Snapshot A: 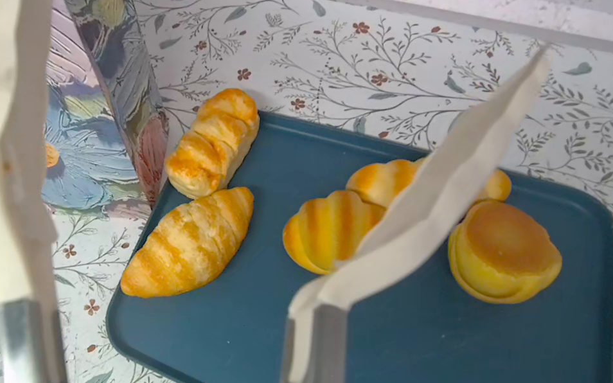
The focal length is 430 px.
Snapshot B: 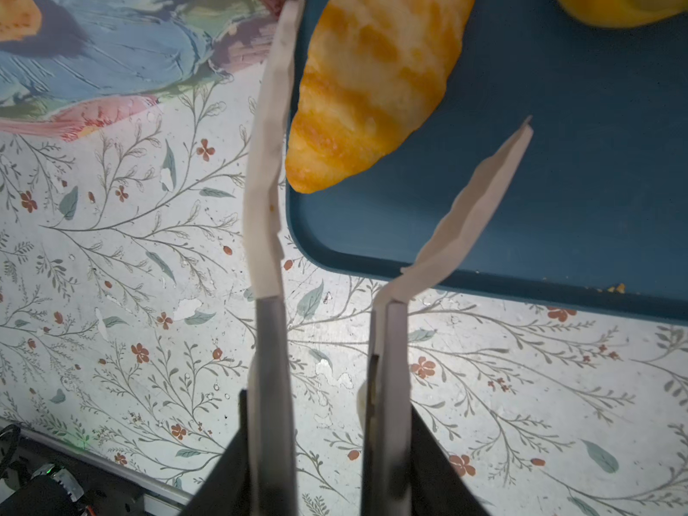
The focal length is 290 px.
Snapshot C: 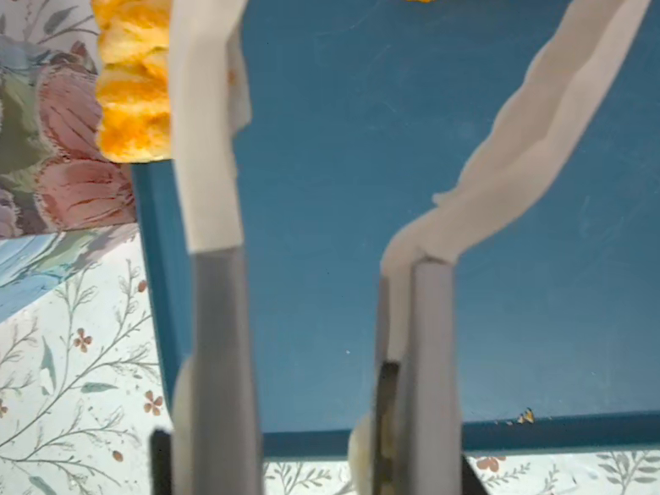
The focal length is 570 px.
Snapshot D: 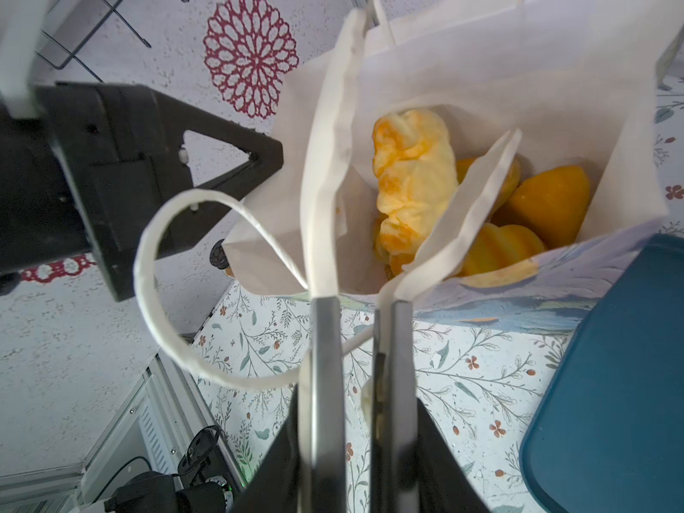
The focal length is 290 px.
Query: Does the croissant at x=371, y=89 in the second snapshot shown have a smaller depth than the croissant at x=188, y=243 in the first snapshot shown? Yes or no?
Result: yes
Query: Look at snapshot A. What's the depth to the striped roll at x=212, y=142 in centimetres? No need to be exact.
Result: 41 cm
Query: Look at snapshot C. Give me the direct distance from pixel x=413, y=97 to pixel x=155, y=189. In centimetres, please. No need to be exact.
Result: 16 cm
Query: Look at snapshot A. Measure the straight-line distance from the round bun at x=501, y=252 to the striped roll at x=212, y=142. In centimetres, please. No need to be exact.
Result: 24 cm
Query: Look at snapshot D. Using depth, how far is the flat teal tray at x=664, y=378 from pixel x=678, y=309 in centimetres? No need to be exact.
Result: 6 cm
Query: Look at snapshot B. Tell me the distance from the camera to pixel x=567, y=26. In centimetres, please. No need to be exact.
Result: 14 cm
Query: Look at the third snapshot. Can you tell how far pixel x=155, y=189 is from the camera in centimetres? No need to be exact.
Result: 33 cm
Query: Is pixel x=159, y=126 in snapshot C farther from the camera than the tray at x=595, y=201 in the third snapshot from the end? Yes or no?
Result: yes
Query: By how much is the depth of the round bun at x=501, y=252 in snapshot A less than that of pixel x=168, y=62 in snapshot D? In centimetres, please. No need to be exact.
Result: 7 cm
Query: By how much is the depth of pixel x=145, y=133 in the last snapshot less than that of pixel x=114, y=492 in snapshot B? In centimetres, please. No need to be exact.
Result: 19 cm
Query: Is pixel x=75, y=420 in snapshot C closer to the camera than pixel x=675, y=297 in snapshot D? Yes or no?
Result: no
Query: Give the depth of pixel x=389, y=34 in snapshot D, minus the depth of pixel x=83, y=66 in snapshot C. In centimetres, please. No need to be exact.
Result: -19 cm
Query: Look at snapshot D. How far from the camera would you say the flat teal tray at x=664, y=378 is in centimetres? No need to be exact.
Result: 23 cm
